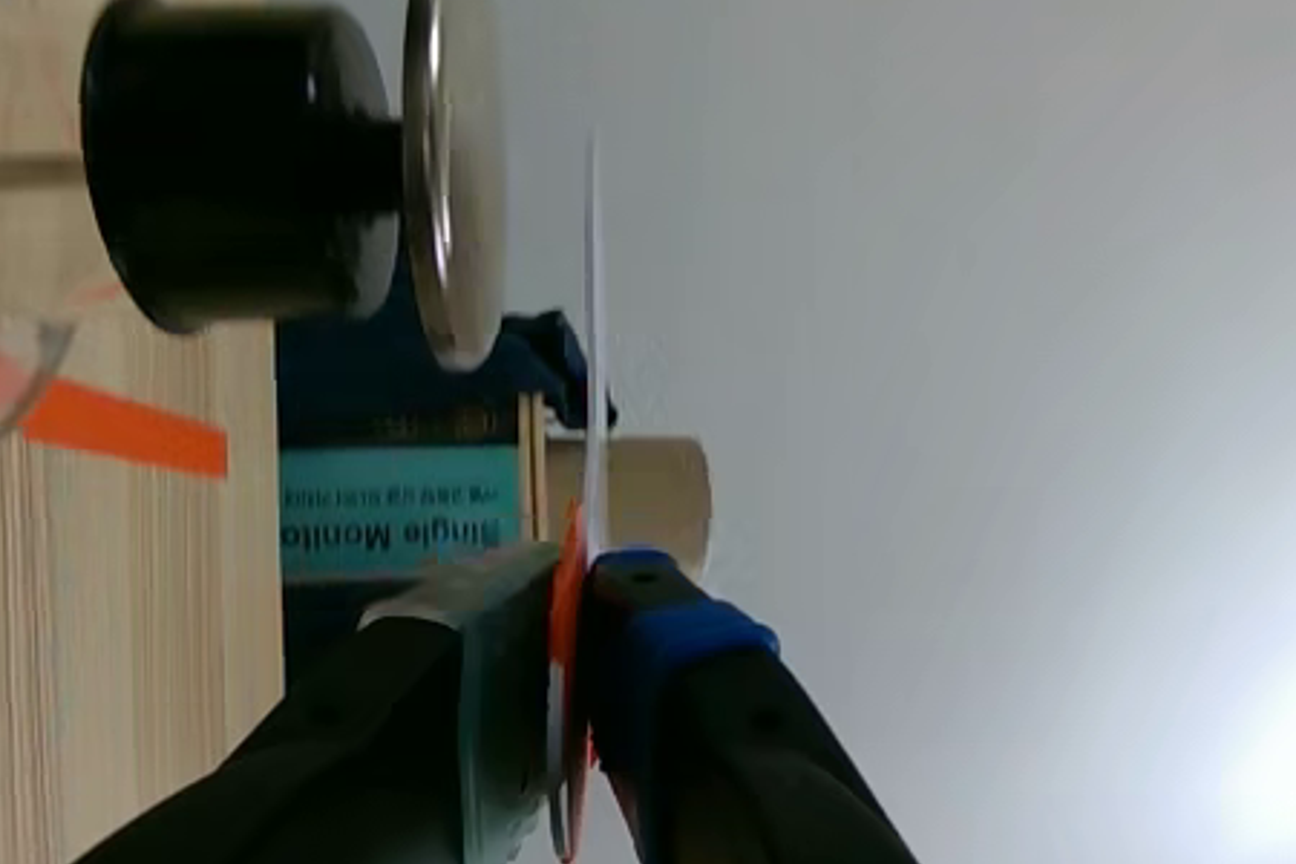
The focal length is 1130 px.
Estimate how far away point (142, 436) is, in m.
0.38
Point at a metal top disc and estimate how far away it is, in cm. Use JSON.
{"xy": [453, 59], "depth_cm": 13.3}
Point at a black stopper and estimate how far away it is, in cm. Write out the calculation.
Location: (237, 131)
Endpoints: (241, 7), (241, 315)
Size in pixels = 315 - 7 = 308 px
Real size ≈ 3.3 cm
Distance from the camera = focal length × real size / size in pixels = 1130 × 3.3 / 308 = 12.1 cm
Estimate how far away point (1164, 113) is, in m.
0.93
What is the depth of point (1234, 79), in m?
0.91
